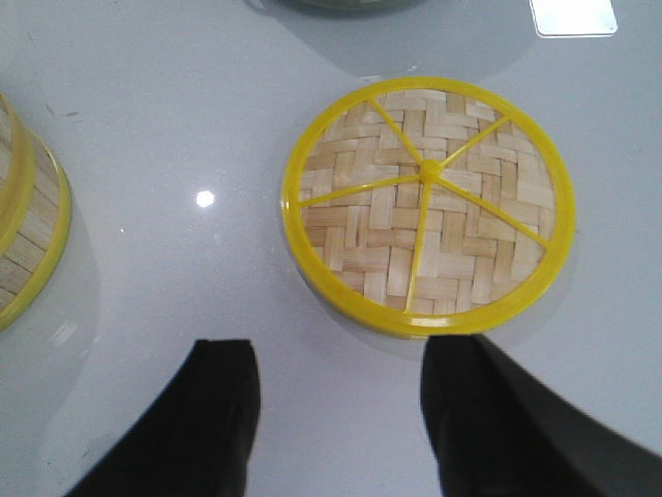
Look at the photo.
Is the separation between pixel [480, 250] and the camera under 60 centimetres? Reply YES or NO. YES
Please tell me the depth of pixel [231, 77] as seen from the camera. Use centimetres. 46.4
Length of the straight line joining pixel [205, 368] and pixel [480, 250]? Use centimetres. 29.4
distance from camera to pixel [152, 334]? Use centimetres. 36.8
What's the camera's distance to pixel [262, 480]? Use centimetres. 32.9
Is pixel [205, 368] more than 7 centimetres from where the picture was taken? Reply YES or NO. YES
